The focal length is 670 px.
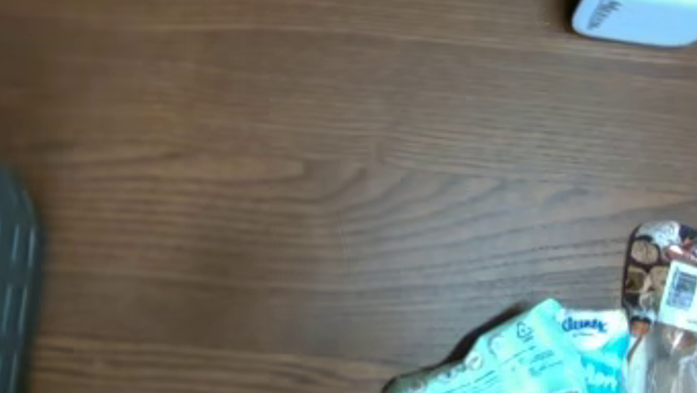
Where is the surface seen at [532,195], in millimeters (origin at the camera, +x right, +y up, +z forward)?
(121, 0, 427)

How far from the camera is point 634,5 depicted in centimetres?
40.0

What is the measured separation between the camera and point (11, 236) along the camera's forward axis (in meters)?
0.360

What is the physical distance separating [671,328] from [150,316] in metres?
0.319

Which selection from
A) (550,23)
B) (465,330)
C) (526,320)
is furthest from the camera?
(550,23)

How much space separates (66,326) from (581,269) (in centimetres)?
32.4

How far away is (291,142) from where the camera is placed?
43.5cm

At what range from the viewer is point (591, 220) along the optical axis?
0.424 metres

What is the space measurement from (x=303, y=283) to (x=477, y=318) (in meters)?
0.112

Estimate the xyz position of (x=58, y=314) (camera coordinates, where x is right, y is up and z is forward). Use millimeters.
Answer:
(-176, -72, 417)

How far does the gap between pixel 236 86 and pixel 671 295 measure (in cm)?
30.4

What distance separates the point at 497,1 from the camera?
1.479ft

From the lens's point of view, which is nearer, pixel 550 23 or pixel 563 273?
pixel 563 273

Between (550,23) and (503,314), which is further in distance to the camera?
(550,23)

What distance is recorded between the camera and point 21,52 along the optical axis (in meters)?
0.447

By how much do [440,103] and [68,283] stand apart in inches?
10.23

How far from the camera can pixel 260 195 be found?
1.406ft

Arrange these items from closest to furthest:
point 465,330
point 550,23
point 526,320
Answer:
point 526,320
point 465,330
point 550,23

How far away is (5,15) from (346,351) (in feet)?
1.008

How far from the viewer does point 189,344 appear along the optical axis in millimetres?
413

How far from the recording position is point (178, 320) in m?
0.415

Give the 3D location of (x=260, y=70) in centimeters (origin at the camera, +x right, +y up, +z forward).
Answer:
(-5.6, 8.1, 44.3)

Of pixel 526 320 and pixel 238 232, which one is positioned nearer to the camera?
pixel 526 320
